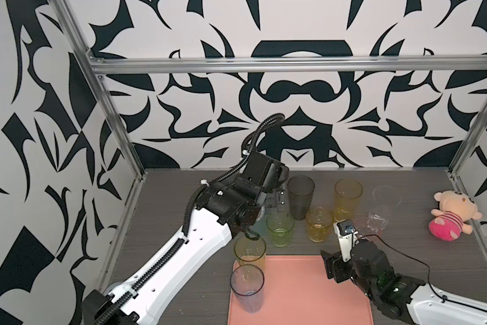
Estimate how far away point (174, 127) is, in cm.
114.3
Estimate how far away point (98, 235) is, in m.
1.031
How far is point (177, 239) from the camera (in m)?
0.473
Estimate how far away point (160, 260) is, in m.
0.453
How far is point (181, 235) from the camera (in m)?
0.471
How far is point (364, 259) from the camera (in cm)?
65.2
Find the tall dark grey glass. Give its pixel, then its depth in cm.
(302, 187), 101.5 cm
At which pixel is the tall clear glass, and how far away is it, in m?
(385, 198), 0.981 m
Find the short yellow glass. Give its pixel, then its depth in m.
(318, 219), 1.046 m
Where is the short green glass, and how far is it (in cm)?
(280, 228), 106.1 cm
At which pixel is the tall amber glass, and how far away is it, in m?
(347, 190), 1.002 m
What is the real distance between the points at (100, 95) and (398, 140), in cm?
99.8
